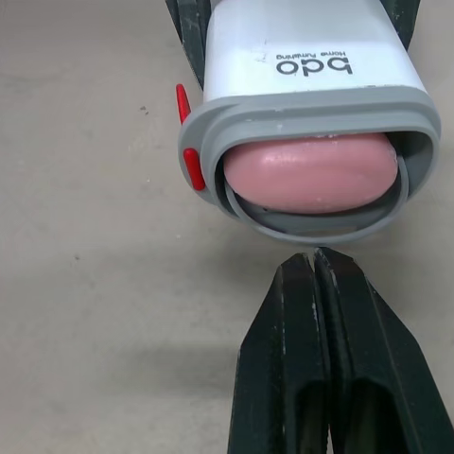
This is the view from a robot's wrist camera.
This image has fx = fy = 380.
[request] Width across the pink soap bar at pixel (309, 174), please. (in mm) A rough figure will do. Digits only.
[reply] 20
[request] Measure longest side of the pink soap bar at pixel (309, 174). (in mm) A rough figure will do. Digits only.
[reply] 45
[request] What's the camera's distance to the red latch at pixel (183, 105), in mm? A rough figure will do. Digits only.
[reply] 130
